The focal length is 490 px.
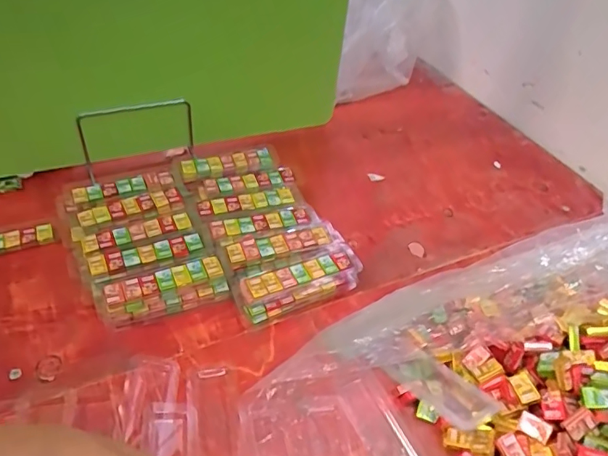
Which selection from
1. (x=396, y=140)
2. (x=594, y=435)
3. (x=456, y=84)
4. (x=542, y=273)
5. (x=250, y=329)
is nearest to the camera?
(x=594, y=435)

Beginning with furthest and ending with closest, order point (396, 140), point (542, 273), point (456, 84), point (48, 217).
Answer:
point (456, 84) → point (396, 140) → point (48, 217) → point (542, 273)

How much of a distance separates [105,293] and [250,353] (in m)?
0.160

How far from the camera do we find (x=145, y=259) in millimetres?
541

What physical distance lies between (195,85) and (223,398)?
55.7 cm

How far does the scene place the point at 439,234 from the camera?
0.664 m

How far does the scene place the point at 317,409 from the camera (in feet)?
1.510

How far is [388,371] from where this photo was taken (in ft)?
1.609

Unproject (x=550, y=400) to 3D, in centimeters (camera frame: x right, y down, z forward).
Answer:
(20.9, 14.7, 42.0)

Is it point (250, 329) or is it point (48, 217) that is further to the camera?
point (48, 217)

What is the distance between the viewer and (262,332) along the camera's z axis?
518mm

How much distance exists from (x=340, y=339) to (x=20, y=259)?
1.246 ft

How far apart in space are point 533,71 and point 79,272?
804mm

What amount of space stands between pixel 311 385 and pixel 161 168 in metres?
0.363

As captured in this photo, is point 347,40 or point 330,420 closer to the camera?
point 330,420

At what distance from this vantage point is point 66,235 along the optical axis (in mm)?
582

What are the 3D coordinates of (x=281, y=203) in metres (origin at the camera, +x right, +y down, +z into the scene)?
(-0.029, -0.031, 0.635)

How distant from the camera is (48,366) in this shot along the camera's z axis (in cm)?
47.2

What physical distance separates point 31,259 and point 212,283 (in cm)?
21.5

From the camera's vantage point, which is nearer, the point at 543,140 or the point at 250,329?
the point at 250,329

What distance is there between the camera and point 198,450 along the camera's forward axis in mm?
425

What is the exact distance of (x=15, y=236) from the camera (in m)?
0.577

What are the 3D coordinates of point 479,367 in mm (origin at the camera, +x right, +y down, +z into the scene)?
(163, 130, 459)
